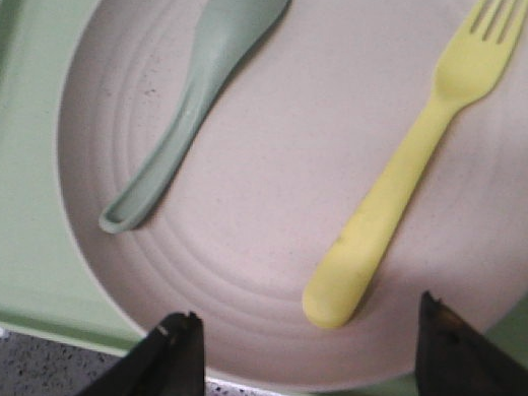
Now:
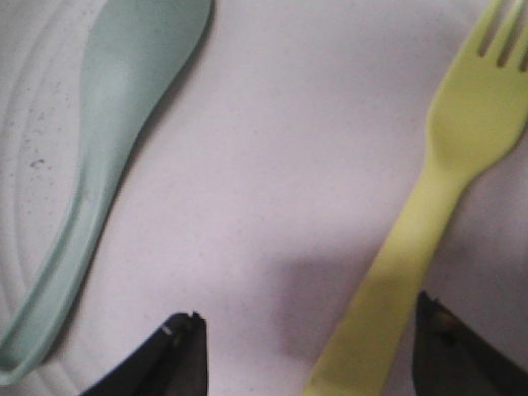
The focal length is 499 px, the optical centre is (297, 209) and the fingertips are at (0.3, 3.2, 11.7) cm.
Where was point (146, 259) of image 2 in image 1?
[223, 160]
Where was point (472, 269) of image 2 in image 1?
[456, 172]
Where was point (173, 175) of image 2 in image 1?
[249, 103]
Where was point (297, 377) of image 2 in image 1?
[325, 244]
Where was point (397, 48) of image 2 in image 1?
[416, 27]
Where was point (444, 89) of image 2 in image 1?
[446, 53]
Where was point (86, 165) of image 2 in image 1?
[189, 91]
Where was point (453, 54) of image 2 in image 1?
[453, 32]
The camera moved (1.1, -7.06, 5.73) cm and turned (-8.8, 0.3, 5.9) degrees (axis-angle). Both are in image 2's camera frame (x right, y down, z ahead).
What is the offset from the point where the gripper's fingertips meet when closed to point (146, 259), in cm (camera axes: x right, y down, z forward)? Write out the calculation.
In image 1: (223, 160)
Lens distortion: small
Without the rotation = (223, 160) rotated by (8.8, -0.3, -5.9) degrees = (210, 89)
Shift in y = 89 - 259 = -170 px
Pixels from centre = 89 - 209 = -120 px
Depth = (focal length * move down - pixels from centre * move ahead) / shift = (499 * (-7.06) - (-120) * 5.73) / (-170) = (-3522.94 - (-687.6)) / (-170) = -2835.34 / (-170) = 16.7 cm
Right of the camera = (x - centre x) * depth / focal length = (146 - 297) * 16.7 / 499 = -5.1 cm
Down from the camera = (y - centre y) * depth / focal length = (259 - 209) * 16.7 / 499 = 1.7 cm
From the fingertips = (right, down, depth) - fingertips = (-5.1, 1.7, 16.7) - (0.3, 3.2, 11.7) = (-5.4, -1.5, 5.0) cm
Would the fingertips close on that exact spot? no
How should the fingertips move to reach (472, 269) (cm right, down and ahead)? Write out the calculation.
In image 1: (456, 172)
Lens distortion: small
Without the rotation = (456, 172) rotated by (8.8, -0.3, -5.9) degrees = (448, 77)
Shift in y = 77 - 269 = -192 px
Pixels from centre = 77 - 209 = -132 px
Depth = (focal length * move down - pixels from centre * move ahead) / shift = (499 * (-7.06) - (-132) * 5.73) / (-192) = (-3522.94 - (-756.36)) / (-192) = -2766.58 / (-192) = 14.4 cm
Right of the camera = (x - centre x) * depth / focal length = (472 - 297) * 14.4 / 499 = 5.1 cm
Down from the camera = (y - centre y) * depth / focal length = (269 - 209) * 14.4 / 499 = 1.7 cm
From the fingertips = (right, down, depth) - fingertips = (5.1, 1.7, 14.4) - (0.3, 3.2, 11.7) = (4.8, -1.5, 2.7) cm
Would the fingertips close on that exact spot? no
